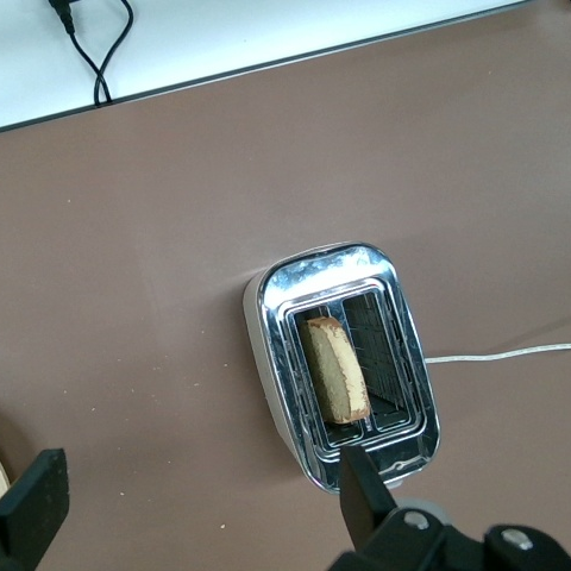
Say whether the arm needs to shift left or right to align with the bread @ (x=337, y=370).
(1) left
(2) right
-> (2) right
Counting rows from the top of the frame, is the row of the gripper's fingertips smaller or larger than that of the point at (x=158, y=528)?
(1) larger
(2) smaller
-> (2) smaller
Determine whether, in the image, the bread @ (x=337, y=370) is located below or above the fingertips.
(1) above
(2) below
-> (1) above
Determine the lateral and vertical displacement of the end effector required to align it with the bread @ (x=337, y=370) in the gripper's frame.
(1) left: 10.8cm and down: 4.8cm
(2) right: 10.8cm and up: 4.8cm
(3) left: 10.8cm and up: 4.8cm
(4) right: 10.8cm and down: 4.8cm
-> (4) right: 10.8cm and down: 4.8cm
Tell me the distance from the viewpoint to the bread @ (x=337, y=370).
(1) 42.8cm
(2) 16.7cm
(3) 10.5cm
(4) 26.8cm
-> (1) 42.8cm
